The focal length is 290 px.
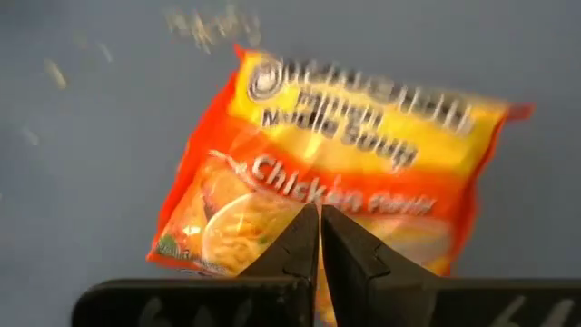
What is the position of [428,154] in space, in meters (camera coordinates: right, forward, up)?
(0.054, 0.117, 0.005)

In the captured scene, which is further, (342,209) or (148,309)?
(342,209)

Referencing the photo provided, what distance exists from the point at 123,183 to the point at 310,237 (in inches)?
5.54

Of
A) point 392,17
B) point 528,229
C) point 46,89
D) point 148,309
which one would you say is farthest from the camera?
point 46,89

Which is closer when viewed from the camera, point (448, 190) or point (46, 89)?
point (448, 190)

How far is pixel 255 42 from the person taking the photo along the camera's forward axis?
0.589 feet

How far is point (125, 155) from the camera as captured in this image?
175 mm

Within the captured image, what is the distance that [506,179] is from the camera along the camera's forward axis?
5.72 inches

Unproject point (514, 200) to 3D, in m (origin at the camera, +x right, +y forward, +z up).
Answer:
(0.109, 0.143, -0.017)

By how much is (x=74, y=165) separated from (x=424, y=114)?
19.7cm

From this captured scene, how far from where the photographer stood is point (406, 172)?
4.60 inches

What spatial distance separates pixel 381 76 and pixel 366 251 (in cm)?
12.2

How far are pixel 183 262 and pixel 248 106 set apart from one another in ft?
0.24

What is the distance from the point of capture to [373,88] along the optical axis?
0.12 metres

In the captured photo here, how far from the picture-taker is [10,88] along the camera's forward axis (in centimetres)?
19.6

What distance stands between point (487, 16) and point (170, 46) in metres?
0.19

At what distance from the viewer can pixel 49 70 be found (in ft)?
0.64

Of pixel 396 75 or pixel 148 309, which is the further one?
pixel 396 75

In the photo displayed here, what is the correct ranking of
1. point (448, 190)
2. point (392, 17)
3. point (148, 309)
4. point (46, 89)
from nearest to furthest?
point (148, 309)
point (448, 190)
point (392, 17)
point (46, 89)

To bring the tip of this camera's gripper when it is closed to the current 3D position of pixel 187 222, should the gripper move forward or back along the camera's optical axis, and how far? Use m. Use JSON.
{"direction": "forward", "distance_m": 0.020}

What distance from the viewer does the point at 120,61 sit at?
0.19 m

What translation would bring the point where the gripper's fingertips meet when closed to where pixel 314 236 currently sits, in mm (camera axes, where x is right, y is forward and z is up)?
(-4, -30, 0)

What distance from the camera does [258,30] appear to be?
0.18 m

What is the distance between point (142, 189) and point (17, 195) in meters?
0.08

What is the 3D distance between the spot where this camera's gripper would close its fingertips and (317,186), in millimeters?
15

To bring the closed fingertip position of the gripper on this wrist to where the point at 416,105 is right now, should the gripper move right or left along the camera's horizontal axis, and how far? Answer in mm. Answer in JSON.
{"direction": "right", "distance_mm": 40}

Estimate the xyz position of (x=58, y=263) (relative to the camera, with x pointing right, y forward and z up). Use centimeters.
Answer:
(-13.4, 16.6, -5.6)
